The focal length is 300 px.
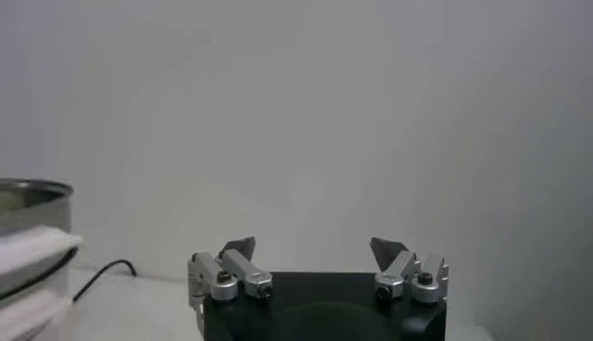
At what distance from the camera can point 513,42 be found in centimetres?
44.6

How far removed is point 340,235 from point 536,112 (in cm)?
35.8

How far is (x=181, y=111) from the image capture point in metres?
0.557

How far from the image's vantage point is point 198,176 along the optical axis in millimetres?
567

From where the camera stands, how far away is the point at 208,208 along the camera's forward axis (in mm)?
571

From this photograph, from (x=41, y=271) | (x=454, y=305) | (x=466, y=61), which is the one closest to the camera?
(x=41, y=271)

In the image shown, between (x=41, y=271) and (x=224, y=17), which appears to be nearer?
(x=41, y=271)

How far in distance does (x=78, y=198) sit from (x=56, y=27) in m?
0.338

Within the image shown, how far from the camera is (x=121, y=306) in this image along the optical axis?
1.669ft

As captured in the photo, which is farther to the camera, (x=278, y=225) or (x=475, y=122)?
(x=278, y=225)

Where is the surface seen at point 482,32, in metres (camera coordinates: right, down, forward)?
(0.274, -0.209, 0.452)

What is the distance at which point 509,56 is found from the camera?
17.70 inches

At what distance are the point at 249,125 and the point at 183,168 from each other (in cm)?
15.3

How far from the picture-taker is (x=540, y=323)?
49.2cm

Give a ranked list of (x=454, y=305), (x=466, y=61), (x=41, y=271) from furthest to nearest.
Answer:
(x=454, y=305)
(x=466, y=61)
(x=41, y=271)

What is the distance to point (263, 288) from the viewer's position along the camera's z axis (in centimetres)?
14.1

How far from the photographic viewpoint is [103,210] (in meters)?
0.614

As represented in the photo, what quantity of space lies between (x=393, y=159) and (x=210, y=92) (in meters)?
0.339

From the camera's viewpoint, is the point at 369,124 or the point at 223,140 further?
the point at 223,140

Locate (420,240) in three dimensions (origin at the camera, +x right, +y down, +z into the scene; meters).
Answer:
(0.202, 0.115, 0.508)

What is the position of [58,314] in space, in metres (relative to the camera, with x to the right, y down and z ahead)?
(-0.219, 0.129, 0.273)

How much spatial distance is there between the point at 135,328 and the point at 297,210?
0.308 m

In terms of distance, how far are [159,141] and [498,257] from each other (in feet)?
2.056
